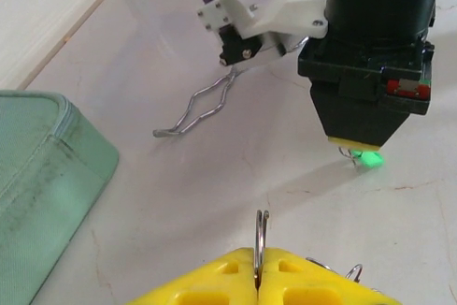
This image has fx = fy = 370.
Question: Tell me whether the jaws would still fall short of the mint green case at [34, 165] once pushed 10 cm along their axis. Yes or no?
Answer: yes

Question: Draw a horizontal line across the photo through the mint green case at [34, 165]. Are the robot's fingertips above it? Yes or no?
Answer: No.

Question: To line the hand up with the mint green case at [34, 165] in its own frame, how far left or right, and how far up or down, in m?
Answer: To line the gripper up with the mint green case at [34, 165] in its own frame, it should move 0.196 m left and 0.092 m down.

